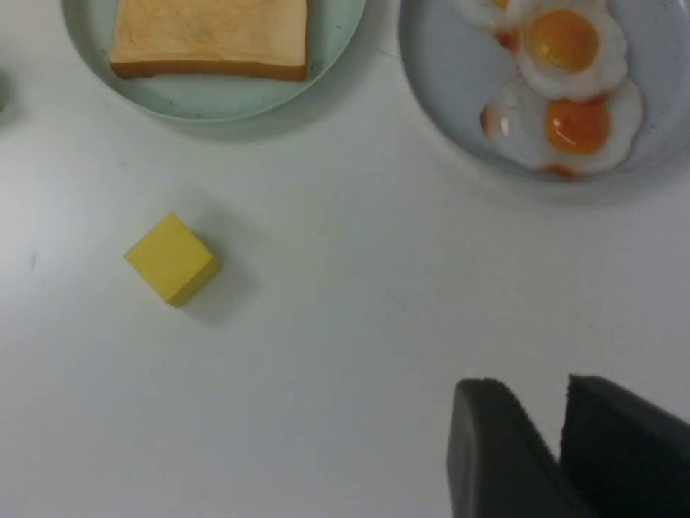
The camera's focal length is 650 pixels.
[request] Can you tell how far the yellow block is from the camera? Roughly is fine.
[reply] approx. 35 centimetres
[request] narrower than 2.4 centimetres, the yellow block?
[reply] nope
